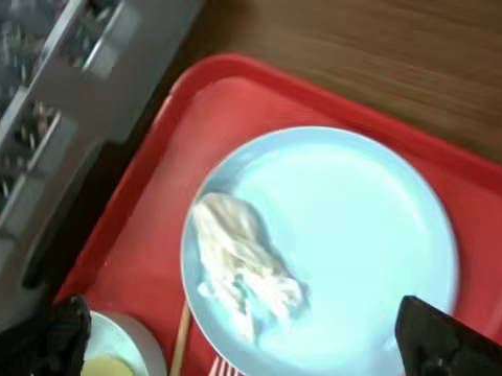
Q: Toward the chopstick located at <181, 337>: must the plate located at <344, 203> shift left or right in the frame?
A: left
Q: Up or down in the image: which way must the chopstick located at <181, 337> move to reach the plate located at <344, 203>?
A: up
